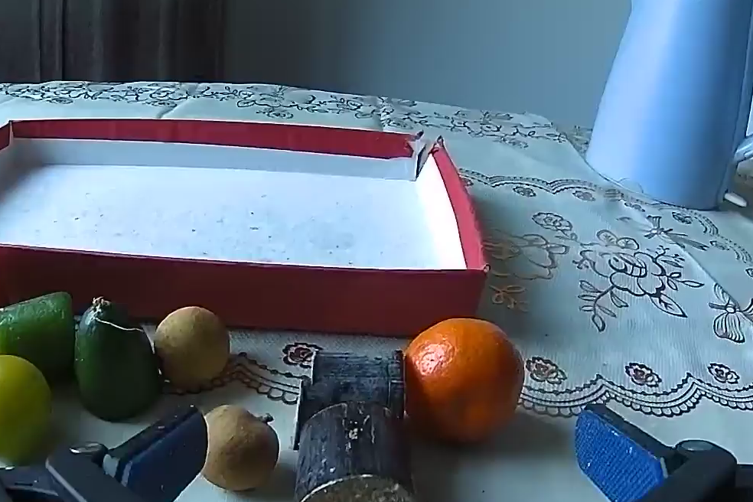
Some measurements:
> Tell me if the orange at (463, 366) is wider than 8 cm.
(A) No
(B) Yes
A
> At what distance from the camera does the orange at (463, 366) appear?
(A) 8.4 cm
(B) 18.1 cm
B
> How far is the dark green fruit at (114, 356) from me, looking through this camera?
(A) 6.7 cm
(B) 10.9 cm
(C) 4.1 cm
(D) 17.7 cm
D
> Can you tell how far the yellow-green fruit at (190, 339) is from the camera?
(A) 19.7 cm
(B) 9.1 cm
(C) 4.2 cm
A
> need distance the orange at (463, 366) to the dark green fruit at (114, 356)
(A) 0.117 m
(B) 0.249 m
A
